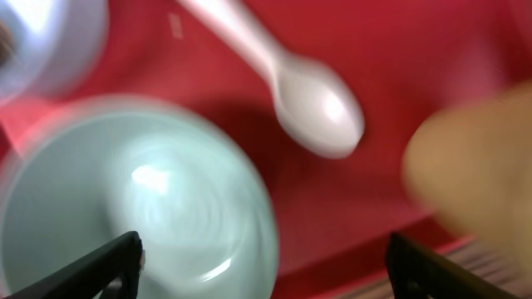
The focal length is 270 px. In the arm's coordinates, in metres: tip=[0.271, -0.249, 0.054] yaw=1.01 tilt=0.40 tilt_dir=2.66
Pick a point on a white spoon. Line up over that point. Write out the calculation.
White spoon: at (320, 117)
Where the gripper would land: (268, 203)
Gap right in the image ≈ 0.028 m
Gap up in the image ≈ 0.048 m
Image right, in the arm's axes = (cos(yaw), sin(yaw)) = (cos(1.01), sin(1.01)) = (0.532, 0.847)
Image up, in the arm's axes = (-sin(yaw), cos(yaw)) = (-0.847, 0.532)
Move = gap right × image right + gap up × image up = 0.028 × (0.532, 0.847) + 0.048 × (-0.847, 0.532) = (-0.026, 0.049) m
Target = tip + move = (0.271, -0.249) + (-0.026, 0.049) = (0.245, -0.200) m
Distance to move = √((-0.026)² + 0.049²) = 0.055 m
Lined up to begin with (within 0.02 m)? 0.055 ≥ 0.02, so no
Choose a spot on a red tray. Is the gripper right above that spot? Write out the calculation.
Red tray: at (424, 54)
Where the gripper would land: (268, 203)
Gap right in the image ≈ 0.084 m
Gap up in the image ≈ 0.083 m
Image right, in the arm's axes = (cos(yaw), sin(yaw)) = (cos(1.01), sin(1.01)) = (0.532, 0.847)
Image up, in the arm's axes = (-sin(yaw), cos(yaw)) = (-0.847, 0.532)
Move = gap right × image right + gap up × image up = 0.084 × (0.532, 0.847) + 0.083 × (-0.847, 0.532) = (-0.026, 0.115) m
Target = tip + move = (0.271, -0.249) + (-0.026, 0.115) = (0.245, -0.134) m
Distance to move = √((-0.026)² + 0.115²) = 0.118 m
Lined up (within 0.02 m)? 0.118 ≥ 0.02, so no
